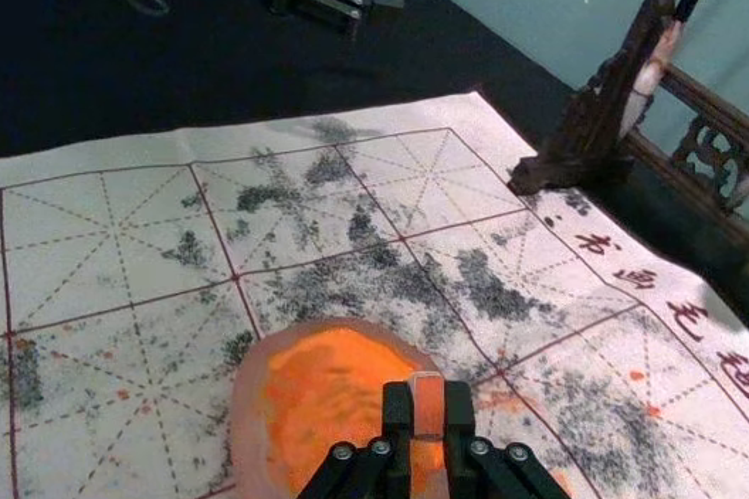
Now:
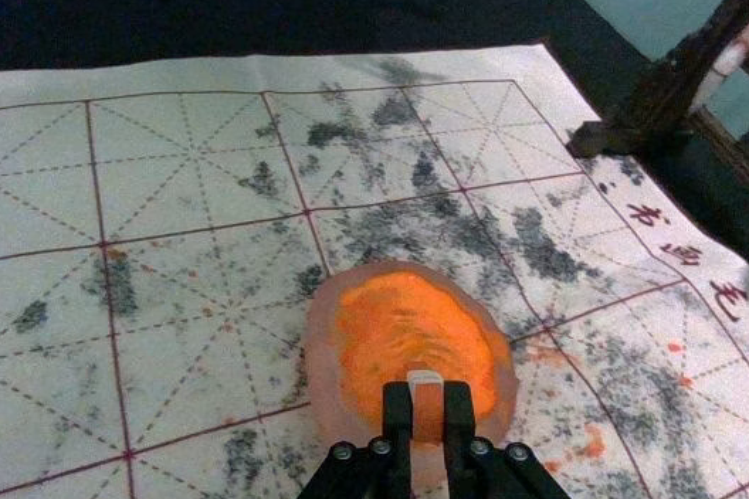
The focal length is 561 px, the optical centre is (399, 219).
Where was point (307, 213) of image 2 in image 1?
[235, 278]
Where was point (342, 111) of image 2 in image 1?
[274, 174]
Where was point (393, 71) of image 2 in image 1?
[326, 131]
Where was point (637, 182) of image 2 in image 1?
[583, 212]
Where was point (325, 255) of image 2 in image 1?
[256, 320]
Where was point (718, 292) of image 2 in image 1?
[677, 313]
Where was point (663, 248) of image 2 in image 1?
[616, 275]
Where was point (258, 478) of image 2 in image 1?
out of view
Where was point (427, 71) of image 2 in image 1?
[361, 127]
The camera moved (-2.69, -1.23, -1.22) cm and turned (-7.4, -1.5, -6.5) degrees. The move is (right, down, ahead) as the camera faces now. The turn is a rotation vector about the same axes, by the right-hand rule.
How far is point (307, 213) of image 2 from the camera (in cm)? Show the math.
Match in image 1: (235, 278)
Lens distortion: small
Corrected for the turn = (235, 278) rotated by (7.4, 1.5, 6.5) degrees = (250, 187)
Disparity in x = 250 - 307 = -57 px
Pixels from centre = 250 - 399 = -149 px
Depth = (focal length · move right - pixels from centre · move ahead) / disparity = (561 · (-2.69) - (-149) · (-1.22)) / (-57) = (-1509.09 - 181.78) / (-57) = -1690.87 / (-57) = 29.7 cm
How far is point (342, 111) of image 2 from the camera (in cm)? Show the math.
Match in image 1: (274, 174)
Lens distortion: small
Corrected for the turn = (274, 174) rotated by (7.4, 1.5, 6.5) degrees = (297, 87)
Disparity in x = 297 - 342 = -45 px
Pixels from centre = 297 - 399 = -102 px
Depth = (focal length · move right - pixels from centre · move ahead) / disparity = (561 · (-2.69) - (-102) · (-1.22)) / (-45) = (-1509.09 - 124.44) / (-45) = -1633.53 / (-45) = 36.3 cm
